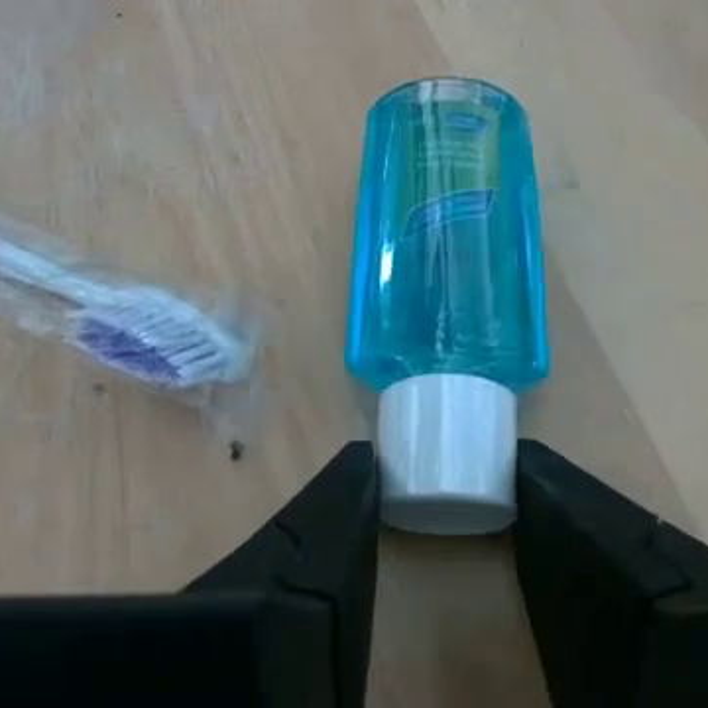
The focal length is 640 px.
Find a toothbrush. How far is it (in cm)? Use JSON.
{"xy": [136, 327], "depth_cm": 11.3}
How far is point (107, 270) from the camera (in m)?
0.14
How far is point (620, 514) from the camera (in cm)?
7.6
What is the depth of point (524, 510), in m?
0.09
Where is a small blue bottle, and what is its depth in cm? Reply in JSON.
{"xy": [447, 351], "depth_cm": 10.0}
